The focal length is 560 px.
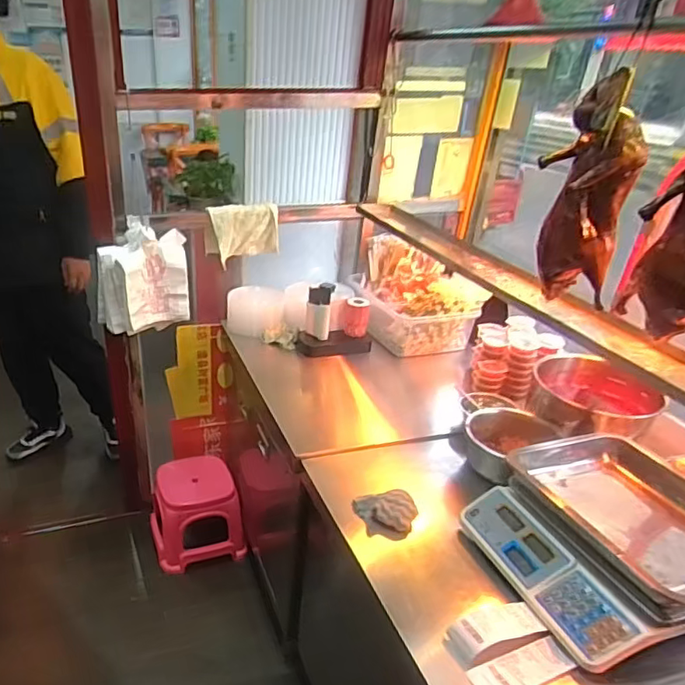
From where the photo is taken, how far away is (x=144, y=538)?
6.567 feet

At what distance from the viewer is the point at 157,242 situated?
5.373ft

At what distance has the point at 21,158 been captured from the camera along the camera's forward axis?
1838mm

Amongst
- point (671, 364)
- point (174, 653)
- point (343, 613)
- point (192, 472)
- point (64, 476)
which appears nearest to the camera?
point (671, 364)

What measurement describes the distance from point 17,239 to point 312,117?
130.3 cm

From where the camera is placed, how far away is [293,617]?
1.425 meters

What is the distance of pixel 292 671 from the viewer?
153.3cm

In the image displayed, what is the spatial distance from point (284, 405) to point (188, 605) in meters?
0.761

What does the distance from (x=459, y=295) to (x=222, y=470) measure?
3.248 feet

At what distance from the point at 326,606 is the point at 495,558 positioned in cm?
49.4

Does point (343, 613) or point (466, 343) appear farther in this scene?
point (466, 343)

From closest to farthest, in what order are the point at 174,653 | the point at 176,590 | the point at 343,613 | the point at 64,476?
the point at 343,613 < the point at 174,653 < the point at 176,590 < the point at 64,476

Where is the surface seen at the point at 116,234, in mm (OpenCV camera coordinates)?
(-674, -310, 1624)

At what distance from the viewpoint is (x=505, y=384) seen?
1589mm

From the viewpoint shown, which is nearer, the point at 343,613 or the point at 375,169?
the point at 343,613

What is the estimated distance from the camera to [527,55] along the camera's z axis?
6.215 ft

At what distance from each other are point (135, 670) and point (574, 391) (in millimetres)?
1382

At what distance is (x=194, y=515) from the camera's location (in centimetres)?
191.9

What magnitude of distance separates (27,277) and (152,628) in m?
1.388

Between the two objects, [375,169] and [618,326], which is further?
[375,169]

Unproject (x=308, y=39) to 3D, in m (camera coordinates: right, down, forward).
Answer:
(-0.176, -1.172, 2.472)

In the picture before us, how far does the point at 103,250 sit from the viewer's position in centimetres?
155.9

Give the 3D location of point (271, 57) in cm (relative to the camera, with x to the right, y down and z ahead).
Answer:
(-33.1, -115.1, 253.8)
